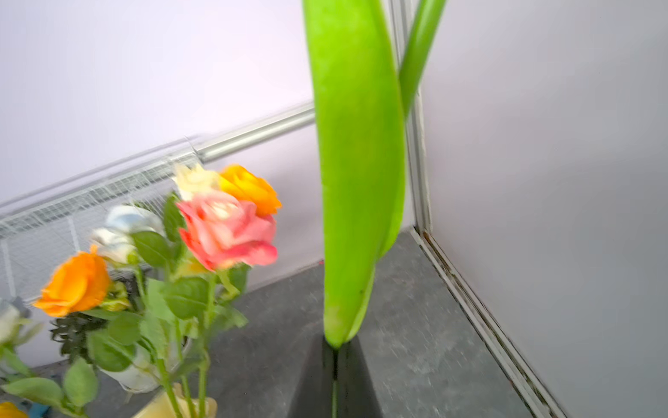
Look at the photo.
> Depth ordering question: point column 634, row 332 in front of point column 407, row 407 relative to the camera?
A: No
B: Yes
B: Yes
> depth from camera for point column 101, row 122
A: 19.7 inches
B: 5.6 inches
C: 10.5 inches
A: 19.7 inches
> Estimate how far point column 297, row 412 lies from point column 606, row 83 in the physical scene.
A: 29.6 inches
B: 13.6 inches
B: 13.6 inches
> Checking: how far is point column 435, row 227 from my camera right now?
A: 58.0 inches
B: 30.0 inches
B: 30.0 inches
